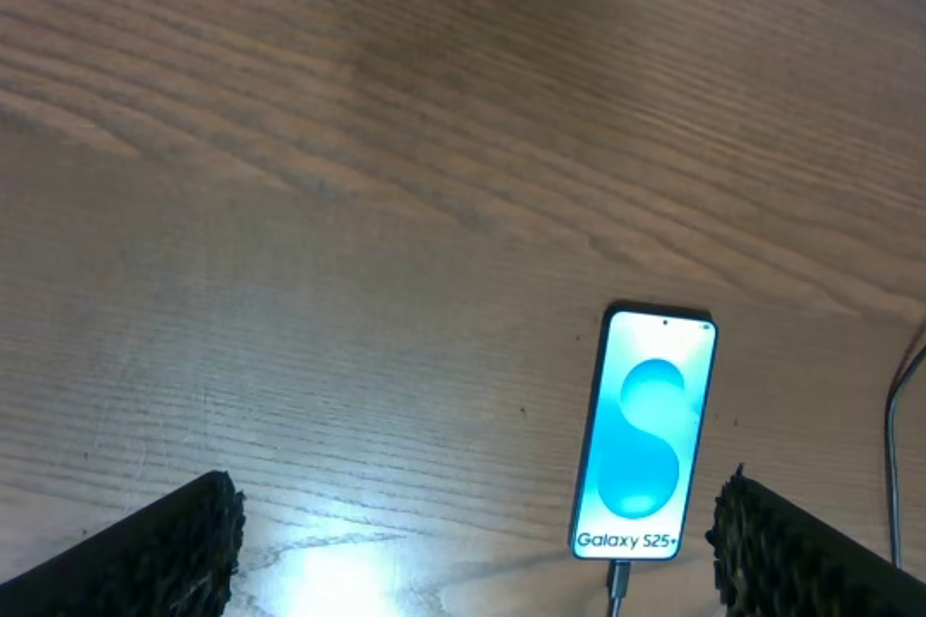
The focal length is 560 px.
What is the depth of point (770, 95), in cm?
34.5
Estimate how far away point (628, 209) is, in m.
0.33
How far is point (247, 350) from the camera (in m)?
0.29
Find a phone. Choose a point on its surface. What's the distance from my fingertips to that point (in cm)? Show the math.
Where the fingertips would meet: pixel (477, 506), depth ~ 9.5 cm
Phone: pixel (659, 340), depth ~ 33.5 cm
Ahead = object depth - fingertip depth = 33.5 - 9.5 = 24.0 cm
Right of the fingertips ~ 10.7 cm
Down from the fingertips ~ -1.5 cm
Total distance = sqrt(ahead**2 + right**2 + down**2) = sqrt(24.0**2 + 10.7**2 + (-1.5)**2) = 26.3 cm
